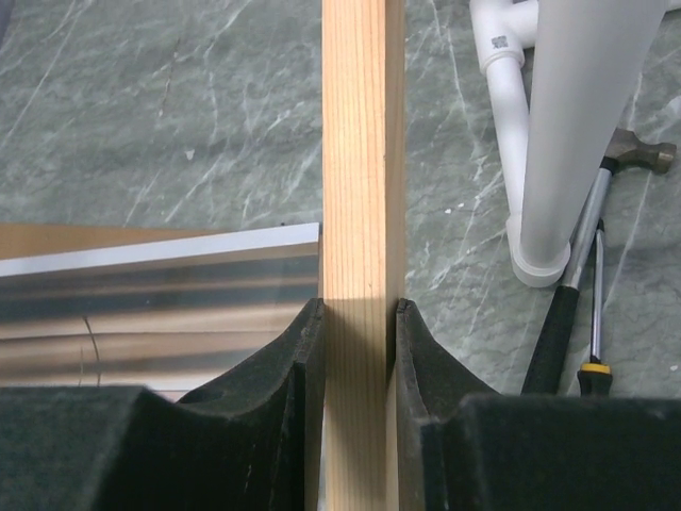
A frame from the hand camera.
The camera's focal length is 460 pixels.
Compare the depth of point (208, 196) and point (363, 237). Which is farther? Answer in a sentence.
Ranking point (208, 196) and point (363, 237) by depth, the farther comes out as point (208, 196).
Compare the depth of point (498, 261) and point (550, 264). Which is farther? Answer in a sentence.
Ranking point (498, 261) and point (550, 264) by depth, the farther comes out as point (498, 261).
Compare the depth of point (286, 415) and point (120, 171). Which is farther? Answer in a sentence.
Ranking point (286, 415) and point (120, 171) by depth, the farther comes out as point (120, 171).
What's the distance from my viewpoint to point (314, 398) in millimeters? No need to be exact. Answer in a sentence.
Point (314, 398) has a depth from the camera of 111 millimeters.
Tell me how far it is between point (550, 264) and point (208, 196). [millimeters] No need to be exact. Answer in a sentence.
The direct distance between point (550, 264) and point (208, 196) works out to 305 millimeters.
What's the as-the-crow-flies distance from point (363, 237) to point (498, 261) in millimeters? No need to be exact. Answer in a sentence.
In the real scene, point (363, 237) and point (498, 261) are separated by 216 millimeters, point to point.
